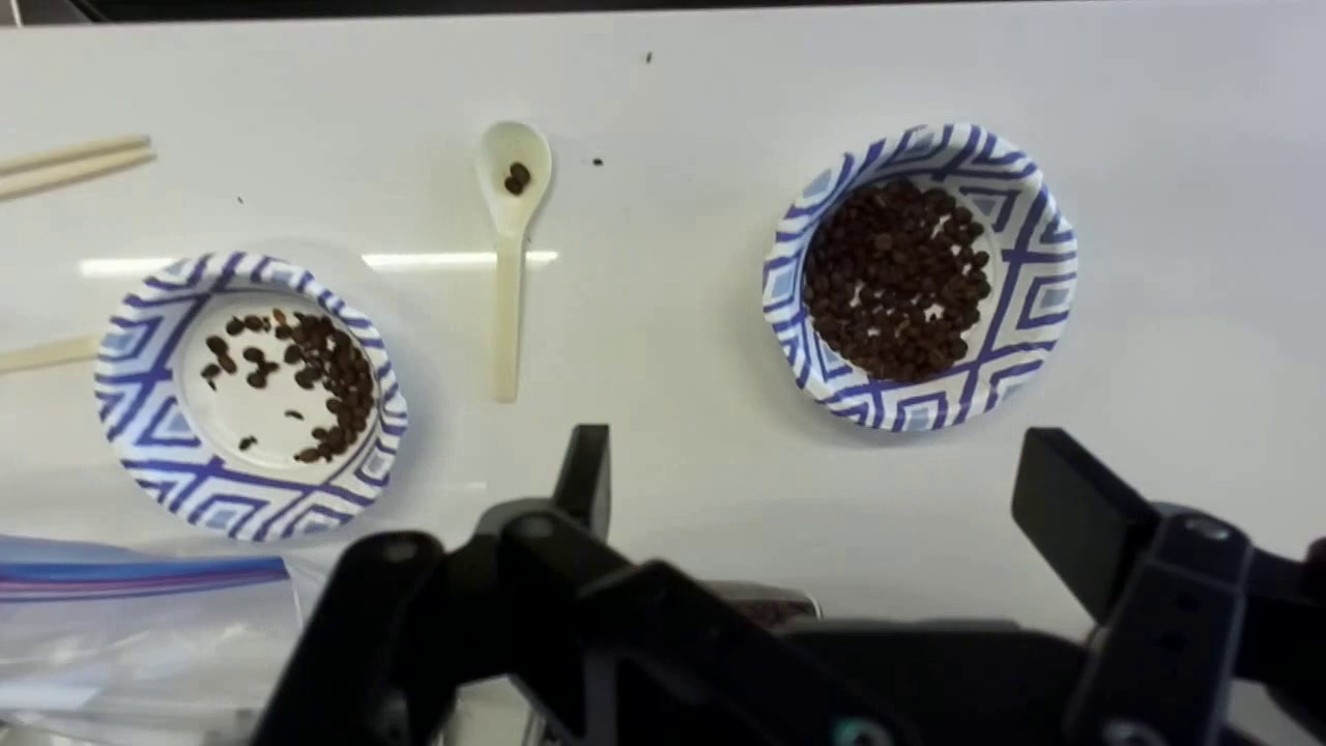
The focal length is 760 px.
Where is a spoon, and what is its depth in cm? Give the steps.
Location: (513, 143)
Edge pixels: (513, 121), (513, 399)
Size in pixels = 399 − 121 = 278 px
True size ≈ 14.3 cm
Distance from the camera = focal length × true size ÷ size in pixels = 760 × 14.3 ÷ 278 = 39.1 cm
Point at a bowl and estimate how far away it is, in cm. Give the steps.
Location: (950, 156)
Edge pixels: (780, 343), (1063, 217)
Size in pixels = √((1063 − 780)² + (343 − 217)²) = 310 px
True size ≈ 14.4 cm
Distance from the camera = focal length × true size ÷ size in pixels = 760 × 14.4 ÷ 310 = 35.3 cm
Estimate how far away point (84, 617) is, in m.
0.421
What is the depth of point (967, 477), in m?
0.431
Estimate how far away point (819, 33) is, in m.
0.368
